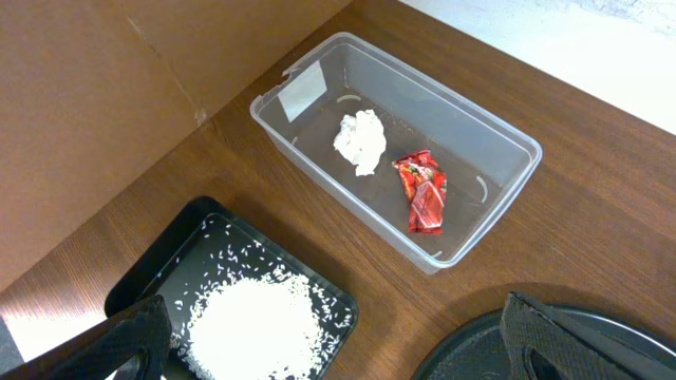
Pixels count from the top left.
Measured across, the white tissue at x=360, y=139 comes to 7.0 cm.
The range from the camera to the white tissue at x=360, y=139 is 48.3 cm.
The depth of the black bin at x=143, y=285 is 43.7 cm.
